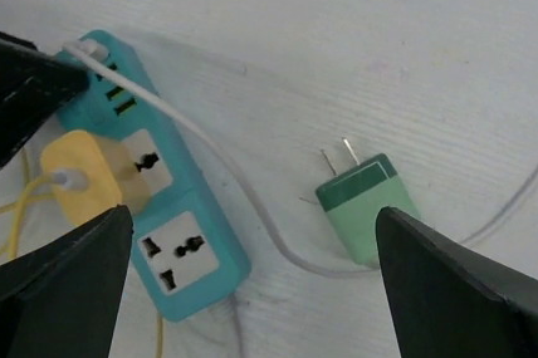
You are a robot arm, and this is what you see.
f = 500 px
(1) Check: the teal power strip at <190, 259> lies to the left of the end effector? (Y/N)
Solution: Y
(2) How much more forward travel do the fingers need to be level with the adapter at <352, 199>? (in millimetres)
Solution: 60 mm
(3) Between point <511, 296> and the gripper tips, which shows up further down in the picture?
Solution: point <511, 296>
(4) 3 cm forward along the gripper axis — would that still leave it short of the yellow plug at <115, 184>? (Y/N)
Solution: Y
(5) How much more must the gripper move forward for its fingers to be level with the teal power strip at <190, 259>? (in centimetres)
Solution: 4.0 cm
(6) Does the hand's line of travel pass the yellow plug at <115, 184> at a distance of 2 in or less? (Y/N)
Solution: N
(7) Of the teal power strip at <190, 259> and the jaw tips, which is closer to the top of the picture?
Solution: the jaw tips
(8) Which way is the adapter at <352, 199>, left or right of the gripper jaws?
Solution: right
